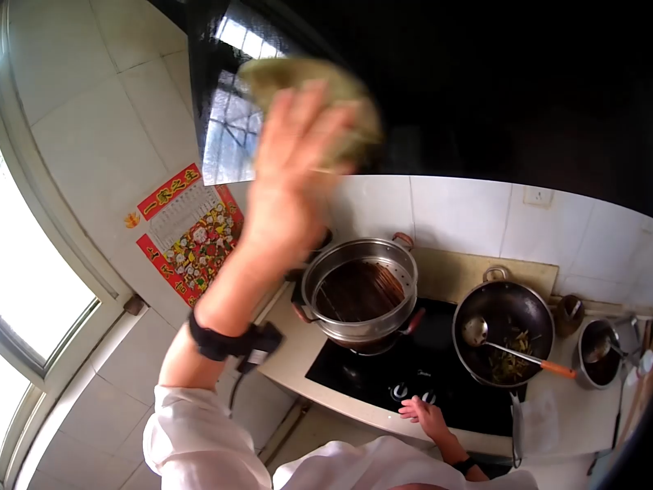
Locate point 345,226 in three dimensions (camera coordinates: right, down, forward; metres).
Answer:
(0.068, -0.065, 0.911)

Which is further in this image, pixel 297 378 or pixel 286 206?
pixel 297 378

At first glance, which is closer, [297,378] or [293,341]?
[297,378]

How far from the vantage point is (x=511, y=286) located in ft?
2.064

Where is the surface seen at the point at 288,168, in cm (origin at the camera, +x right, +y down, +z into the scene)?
(-2.8, -5.9, 18.5)

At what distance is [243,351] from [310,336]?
63.7 centimetres

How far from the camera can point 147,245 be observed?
22.88 inches

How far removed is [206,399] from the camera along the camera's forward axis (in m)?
0.227

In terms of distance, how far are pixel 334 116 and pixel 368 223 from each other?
702 millimetres

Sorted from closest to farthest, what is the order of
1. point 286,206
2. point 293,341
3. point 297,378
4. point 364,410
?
point 286,206, point 364,410, point 297,378, point 293,341

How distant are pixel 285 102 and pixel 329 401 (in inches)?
30.60

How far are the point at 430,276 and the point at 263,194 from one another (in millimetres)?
788

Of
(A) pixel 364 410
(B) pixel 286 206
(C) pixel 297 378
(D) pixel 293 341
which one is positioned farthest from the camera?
(D) pixel 293 341

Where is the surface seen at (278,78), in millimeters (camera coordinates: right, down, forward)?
(-36, -144, 180)

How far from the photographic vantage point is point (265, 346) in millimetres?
248

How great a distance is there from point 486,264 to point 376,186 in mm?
443

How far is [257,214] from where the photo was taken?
207mm

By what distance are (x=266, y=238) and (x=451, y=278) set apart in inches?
30.29

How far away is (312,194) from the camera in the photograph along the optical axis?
86.3 centimetres

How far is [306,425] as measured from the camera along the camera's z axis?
1180 millimetres

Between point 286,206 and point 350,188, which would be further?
point 350,188

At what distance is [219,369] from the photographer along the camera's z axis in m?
0.251

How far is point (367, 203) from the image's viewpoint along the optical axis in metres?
0.825
